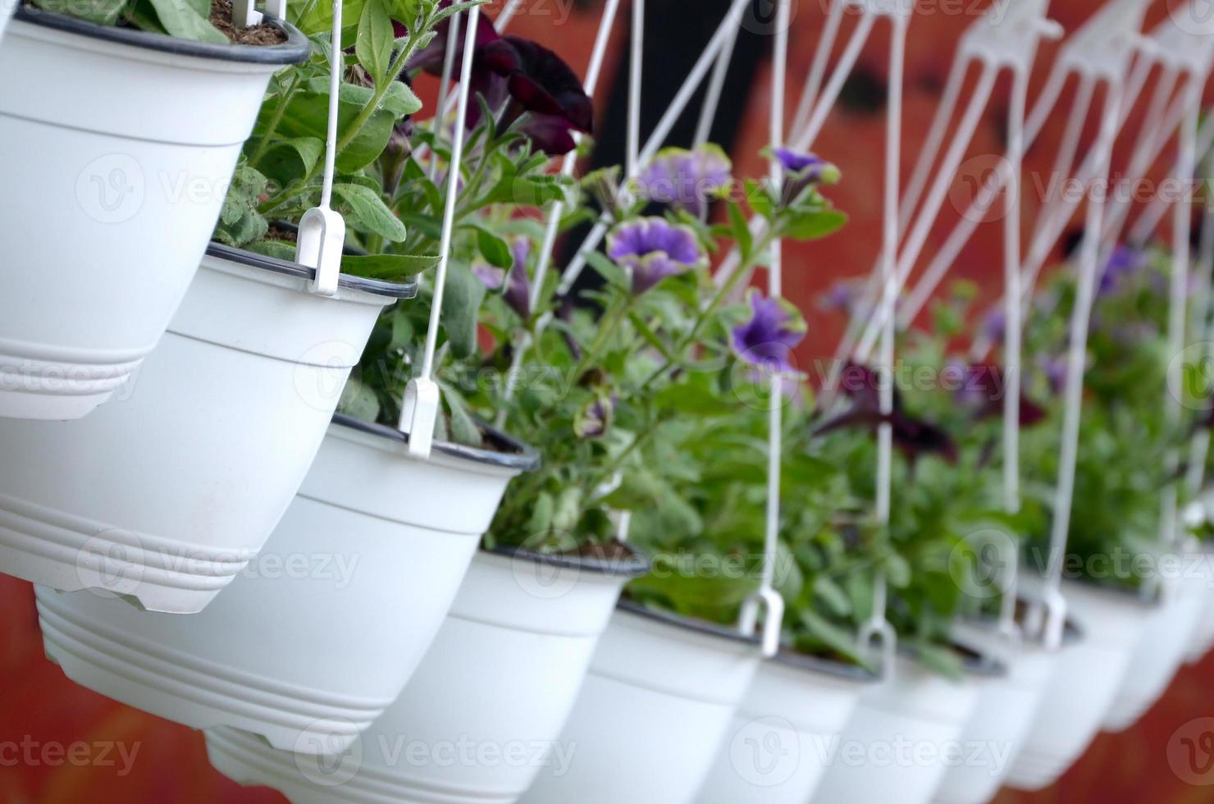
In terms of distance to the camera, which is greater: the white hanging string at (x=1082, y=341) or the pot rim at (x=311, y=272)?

the white hanging string

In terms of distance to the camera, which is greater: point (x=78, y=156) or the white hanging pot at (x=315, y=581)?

the white hanging pot at (x=315, y=581)

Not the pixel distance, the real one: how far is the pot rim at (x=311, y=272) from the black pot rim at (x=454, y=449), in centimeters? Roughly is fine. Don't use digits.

thirteen centimetres

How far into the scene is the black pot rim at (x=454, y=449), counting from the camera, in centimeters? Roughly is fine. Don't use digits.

ninety-three centimetres

